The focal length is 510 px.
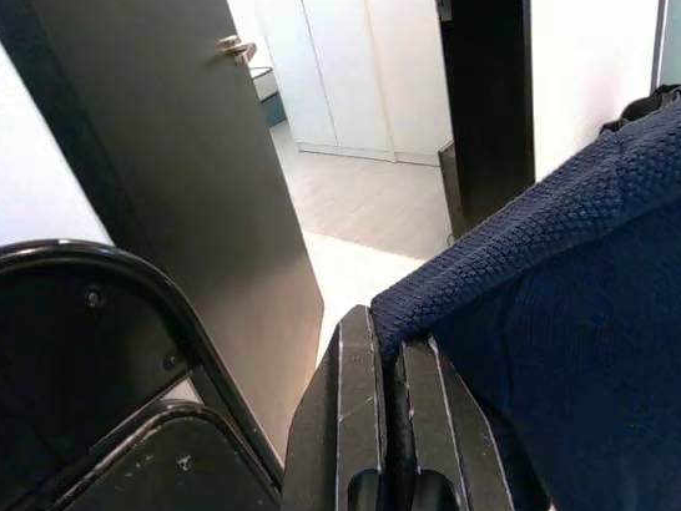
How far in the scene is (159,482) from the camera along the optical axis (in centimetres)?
47.6

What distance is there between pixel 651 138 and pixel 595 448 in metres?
0.066

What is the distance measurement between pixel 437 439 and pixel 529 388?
0.041 meters

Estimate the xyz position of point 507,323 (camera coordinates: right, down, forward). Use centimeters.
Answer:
(3.2, 1.3, 9.8)

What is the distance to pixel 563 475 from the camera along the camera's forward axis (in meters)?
0.119

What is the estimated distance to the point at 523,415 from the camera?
0.116 meters

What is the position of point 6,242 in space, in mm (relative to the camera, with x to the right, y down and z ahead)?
(-289, -11, 434)

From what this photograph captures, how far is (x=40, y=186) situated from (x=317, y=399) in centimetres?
47.6

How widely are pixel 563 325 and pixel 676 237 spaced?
2.5cm

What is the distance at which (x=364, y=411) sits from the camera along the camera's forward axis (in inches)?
2.91

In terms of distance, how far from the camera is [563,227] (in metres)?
0.082

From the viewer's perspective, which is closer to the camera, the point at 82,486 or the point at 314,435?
the point at 314,435

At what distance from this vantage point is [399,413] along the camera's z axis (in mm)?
77

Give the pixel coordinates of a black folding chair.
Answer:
(85, 368)

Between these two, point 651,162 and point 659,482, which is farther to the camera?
point 659,482

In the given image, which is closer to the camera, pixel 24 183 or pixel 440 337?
pixel 440 337

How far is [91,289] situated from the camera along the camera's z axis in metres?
0.449

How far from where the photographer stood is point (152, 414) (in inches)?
19.44
